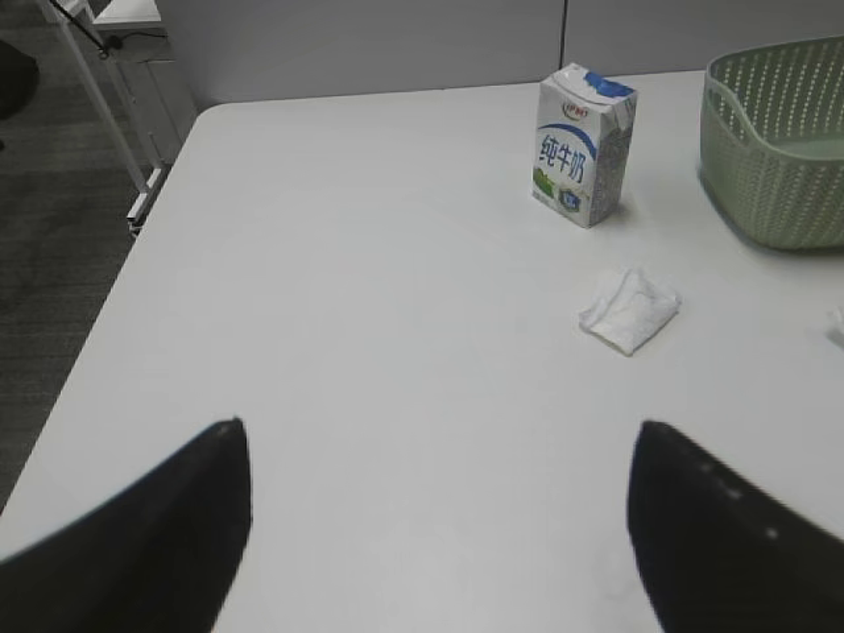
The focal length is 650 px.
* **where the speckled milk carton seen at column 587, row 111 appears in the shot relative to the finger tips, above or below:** above
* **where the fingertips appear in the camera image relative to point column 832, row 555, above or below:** above
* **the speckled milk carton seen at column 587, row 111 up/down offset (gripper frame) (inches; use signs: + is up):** 1.5
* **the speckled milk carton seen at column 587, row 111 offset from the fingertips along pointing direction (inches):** 13.5
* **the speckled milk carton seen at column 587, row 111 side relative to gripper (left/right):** right
